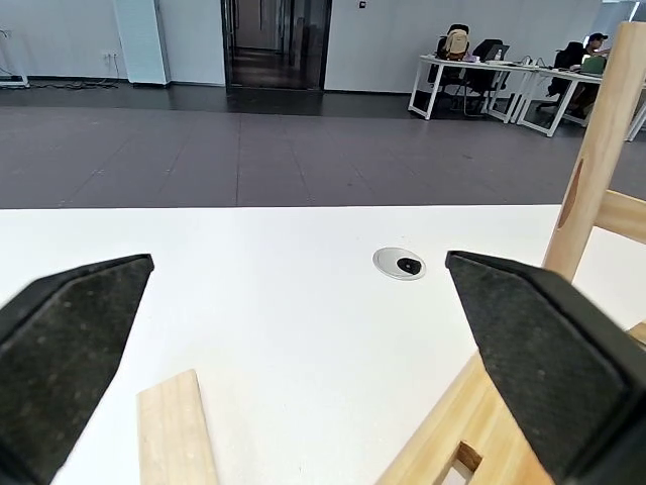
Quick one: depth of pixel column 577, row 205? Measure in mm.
155
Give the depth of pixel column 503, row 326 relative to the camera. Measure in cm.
7.0
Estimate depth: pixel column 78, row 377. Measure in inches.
2.5
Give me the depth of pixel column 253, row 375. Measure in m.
0.234
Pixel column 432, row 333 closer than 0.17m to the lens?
nope
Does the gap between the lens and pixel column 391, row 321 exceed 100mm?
yep
